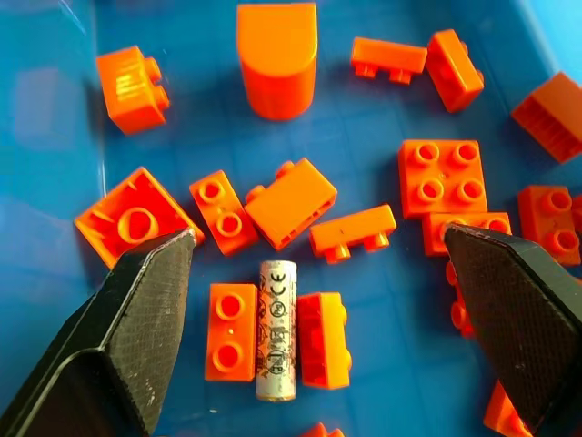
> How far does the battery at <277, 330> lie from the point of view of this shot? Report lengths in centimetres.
12.2
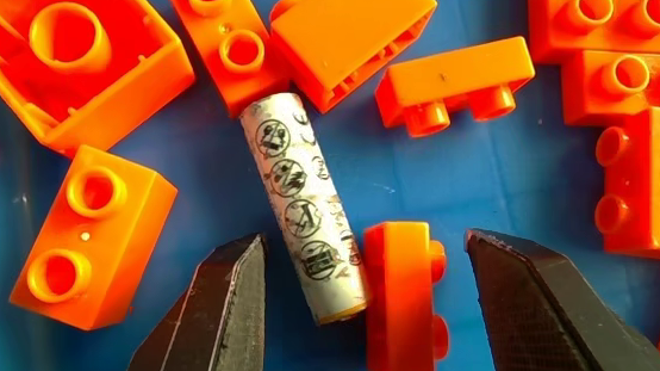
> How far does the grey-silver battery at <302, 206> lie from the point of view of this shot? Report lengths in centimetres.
9.4
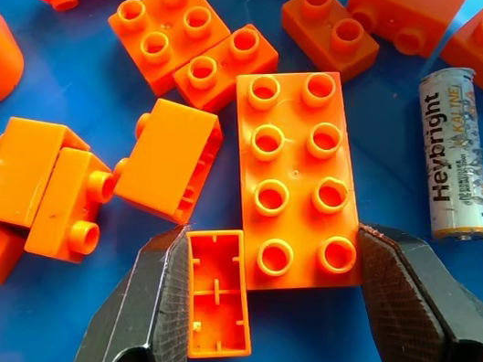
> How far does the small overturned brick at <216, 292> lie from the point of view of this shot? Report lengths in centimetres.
9.4
